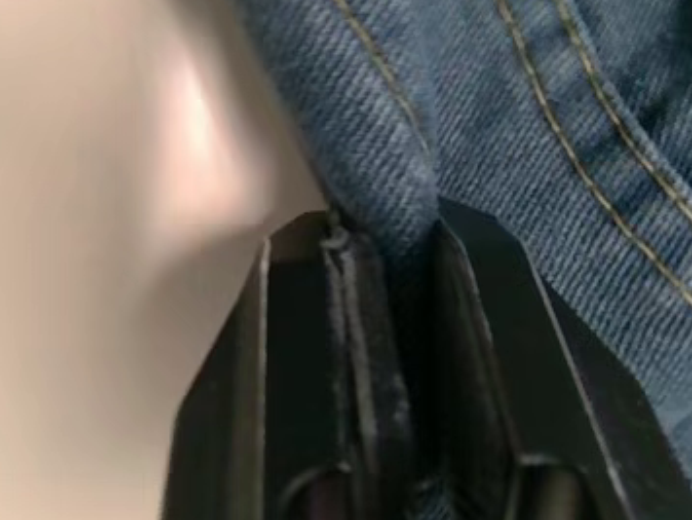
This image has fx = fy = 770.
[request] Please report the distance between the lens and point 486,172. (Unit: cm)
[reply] About 9.9 cm
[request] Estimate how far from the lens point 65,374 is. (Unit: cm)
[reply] About 9.1 cm
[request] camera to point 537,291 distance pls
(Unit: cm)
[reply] About 7.2 cm
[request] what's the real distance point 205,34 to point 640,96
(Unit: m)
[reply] About 0.060 m
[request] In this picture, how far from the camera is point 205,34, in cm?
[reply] About 8.4 cm
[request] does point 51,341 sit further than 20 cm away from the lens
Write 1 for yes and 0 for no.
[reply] 0
